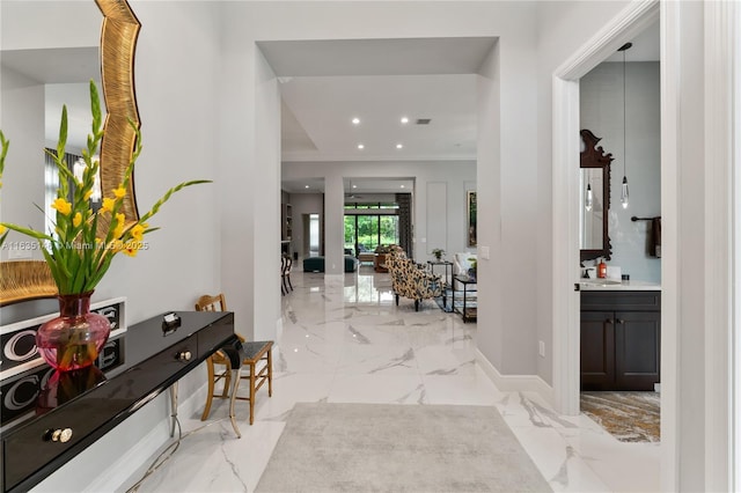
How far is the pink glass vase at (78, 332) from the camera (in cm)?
120.6
